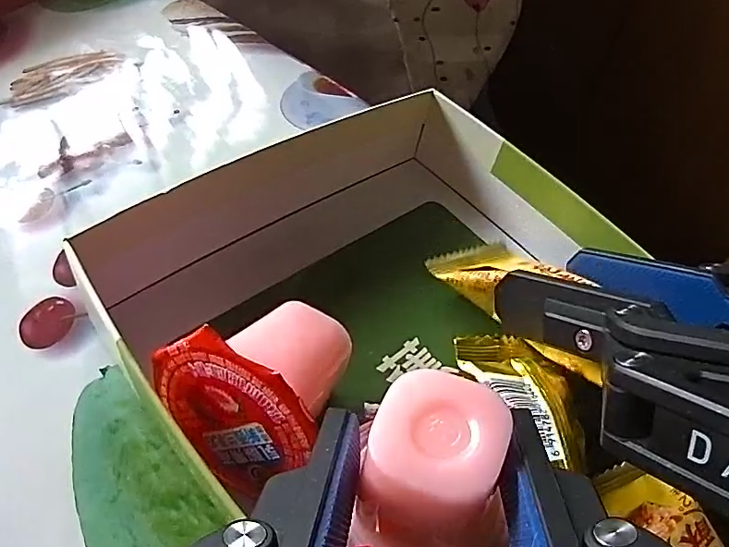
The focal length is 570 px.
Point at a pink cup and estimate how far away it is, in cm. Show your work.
Pixel: (429, 506)
Endpoints: (359, 481), (496, 486)
Span in the image = √((496 − 359)² + (486 − 481)²) = 137 px
Actual span ≈ 2.4 cm
Distance from the camera = focal length × actual span ÷ span in the image = 570 × 2.4 ÷ 137 = 10.0 cm
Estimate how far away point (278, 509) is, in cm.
8.3
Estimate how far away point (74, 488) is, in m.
0.124
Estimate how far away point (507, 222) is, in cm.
21.6
